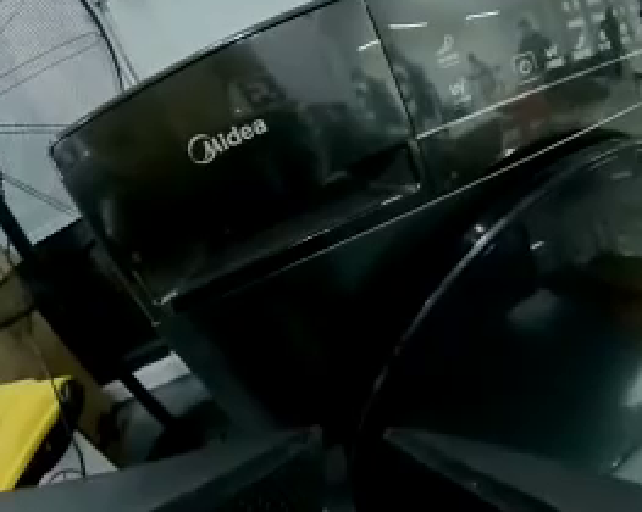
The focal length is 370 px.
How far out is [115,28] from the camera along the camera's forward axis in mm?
711

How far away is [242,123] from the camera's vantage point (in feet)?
0.64

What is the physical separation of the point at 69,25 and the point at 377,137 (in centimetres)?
88.8

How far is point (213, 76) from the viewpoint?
0.18m

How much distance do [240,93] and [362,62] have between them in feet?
0.23

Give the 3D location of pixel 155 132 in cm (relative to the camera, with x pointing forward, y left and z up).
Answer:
(19.1, 9.2, 6.7)

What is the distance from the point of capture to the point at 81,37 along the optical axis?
0.69 metres

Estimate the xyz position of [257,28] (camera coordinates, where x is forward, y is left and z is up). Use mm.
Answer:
(176, 35, 120)

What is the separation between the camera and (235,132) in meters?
0.20

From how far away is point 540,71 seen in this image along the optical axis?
199 mm

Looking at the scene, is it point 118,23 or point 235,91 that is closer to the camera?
point 235,91

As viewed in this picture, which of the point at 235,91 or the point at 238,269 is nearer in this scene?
the point at 235,91

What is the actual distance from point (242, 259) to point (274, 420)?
0.14m

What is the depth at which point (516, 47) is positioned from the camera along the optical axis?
0.19 meters

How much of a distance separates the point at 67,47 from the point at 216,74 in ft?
2.70

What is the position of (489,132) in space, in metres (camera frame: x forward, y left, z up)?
(0.210, -0.105, 0.078)

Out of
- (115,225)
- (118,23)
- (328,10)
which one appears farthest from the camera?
(118,23)

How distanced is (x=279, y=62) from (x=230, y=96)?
3.2 centimetres

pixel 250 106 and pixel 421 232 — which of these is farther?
pixel 421 232

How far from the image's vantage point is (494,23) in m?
0.18

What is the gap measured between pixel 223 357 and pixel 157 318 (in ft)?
0.17

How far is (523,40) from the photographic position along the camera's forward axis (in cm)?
19.1

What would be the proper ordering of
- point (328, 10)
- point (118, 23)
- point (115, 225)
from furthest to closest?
point (118, 23)
point (115, 225)
point (328, 10)
